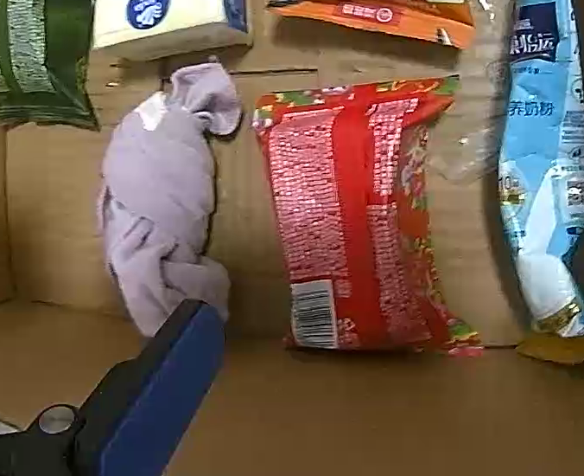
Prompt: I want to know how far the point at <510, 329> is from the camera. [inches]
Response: roughly 8.2 in

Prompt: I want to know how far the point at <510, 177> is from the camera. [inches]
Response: roughly 7.0 in

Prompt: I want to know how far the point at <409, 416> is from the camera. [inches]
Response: roughly 6.6 in

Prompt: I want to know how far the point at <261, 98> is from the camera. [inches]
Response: roughly 8.8 in

